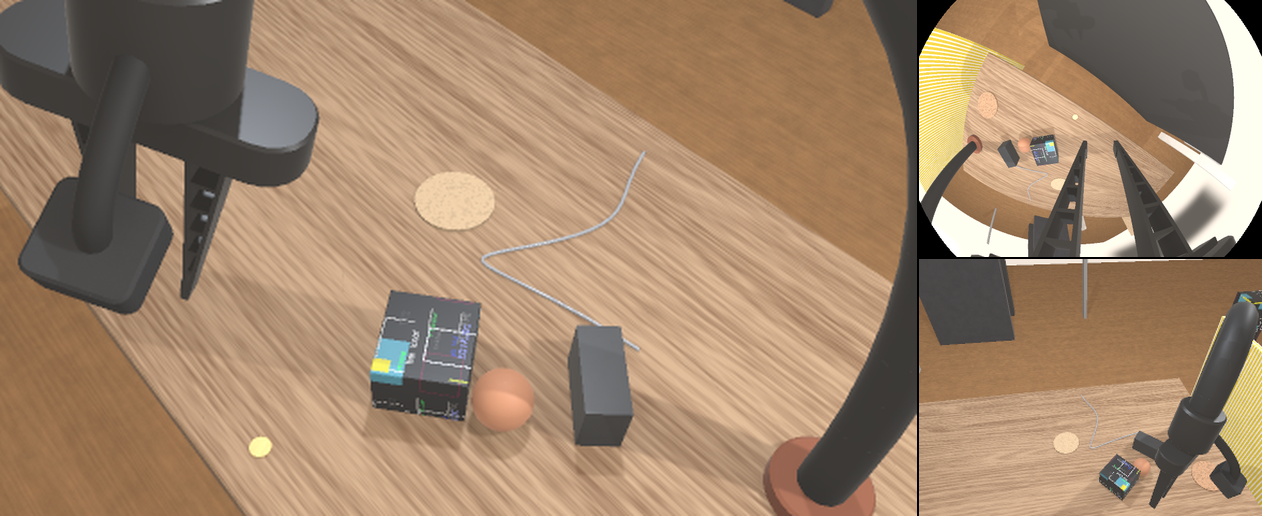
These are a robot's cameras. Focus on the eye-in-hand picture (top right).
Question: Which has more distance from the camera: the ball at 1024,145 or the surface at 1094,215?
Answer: the surface at 1094,215

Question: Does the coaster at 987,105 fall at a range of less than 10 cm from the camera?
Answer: nope

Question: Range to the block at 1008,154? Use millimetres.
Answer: 347 mm

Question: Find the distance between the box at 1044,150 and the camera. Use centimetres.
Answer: 37.3 cm

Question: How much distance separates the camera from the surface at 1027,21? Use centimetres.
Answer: 70.3 cm

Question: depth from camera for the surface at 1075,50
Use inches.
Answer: 27.7 in

